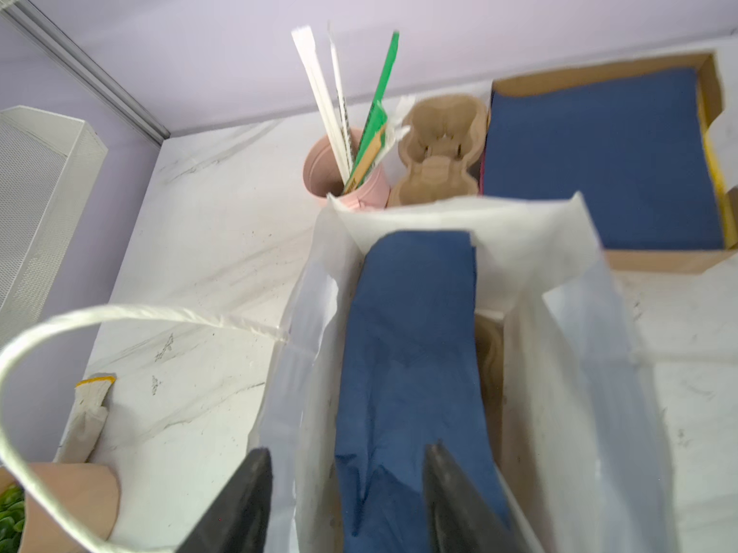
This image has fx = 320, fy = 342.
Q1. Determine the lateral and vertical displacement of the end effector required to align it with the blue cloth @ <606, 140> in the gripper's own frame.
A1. right by 28.9 cm, up by 5.5 cm

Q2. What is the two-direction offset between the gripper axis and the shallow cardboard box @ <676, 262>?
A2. right by 31.7 cm, down by 3.7 cm

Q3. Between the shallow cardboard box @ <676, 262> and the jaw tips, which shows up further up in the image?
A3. the shallow cardboard box @ <676, 262>

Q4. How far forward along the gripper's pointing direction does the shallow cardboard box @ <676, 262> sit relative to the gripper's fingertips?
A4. 21.3 cm

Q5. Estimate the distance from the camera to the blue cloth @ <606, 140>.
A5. 34.9 cm

